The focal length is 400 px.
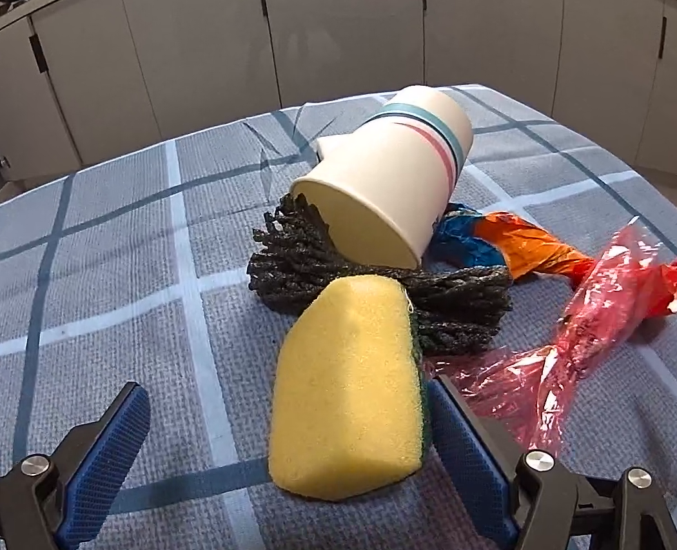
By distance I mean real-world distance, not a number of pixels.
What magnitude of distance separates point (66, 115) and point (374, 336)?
1502mm

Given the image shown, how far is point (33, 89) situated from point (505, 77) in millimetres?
1575

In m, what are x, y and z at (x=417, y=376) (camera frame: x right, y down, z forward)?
(0.024, 0.030, 0.114)

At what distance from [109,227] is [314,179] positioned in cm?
17.4

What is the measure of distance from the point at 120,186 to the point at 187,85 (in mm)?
964

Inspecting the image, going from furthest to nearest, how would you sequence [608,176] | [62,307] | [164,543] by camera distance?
1. [608,176]
2. [62,307]
3. [164,543]

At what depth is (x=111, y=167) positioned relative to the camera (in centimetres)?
31.2

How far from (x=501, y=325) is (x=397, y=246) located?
6.9 cm

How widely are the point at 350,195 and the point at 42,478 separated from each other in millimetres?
139

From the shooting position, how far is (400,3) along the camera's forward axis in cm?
87.6

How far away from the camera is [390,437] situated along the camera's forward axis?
98mm

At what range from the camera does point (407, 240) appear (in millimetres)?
160

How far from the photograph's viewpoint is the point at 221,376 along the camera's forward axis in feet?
0.530

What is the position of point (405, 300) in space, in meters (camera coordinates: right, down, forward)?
(0.023, 0.009, 0.133)

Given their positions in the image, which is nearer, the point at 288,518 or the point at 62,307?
the point at 288,518

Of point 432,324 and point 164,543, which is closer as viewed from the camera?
point 164,543

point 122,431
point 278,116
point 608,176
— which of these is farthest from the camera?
point 278,116

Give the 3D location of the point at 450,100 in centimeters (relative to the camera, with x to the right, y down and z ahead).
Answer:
(6.0, -8.9, 18.7)

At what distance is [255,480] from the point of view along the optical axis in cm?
13.0

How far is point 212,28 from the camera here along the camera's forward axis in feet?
3.060

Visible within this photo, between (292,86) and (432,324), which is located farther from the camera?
(292,86)

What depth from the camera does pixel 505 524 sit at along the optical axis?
0.062 metres

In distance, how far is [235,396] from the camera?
0.155 metres
